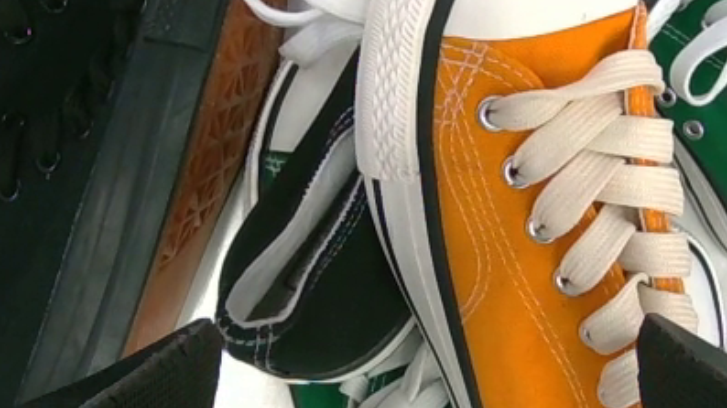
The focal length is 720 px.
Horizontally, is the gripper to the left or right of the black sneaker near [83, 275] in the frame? right
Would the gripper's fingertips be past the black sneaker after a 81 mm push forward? yep
